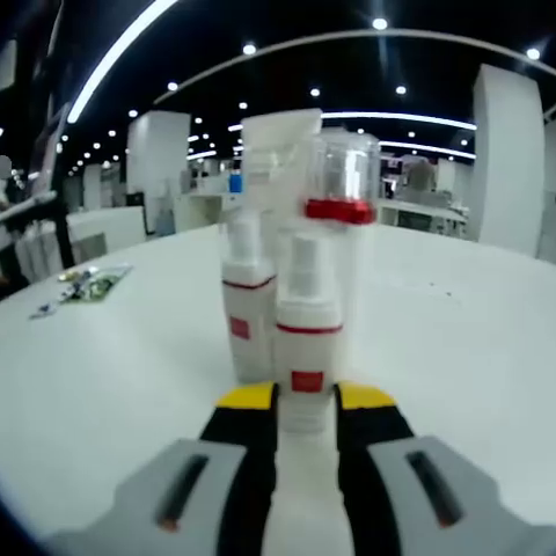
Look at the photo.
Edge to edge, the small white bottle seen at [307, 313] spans 28 millimeters.
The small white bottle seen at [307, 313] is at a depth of 98 millimeters.
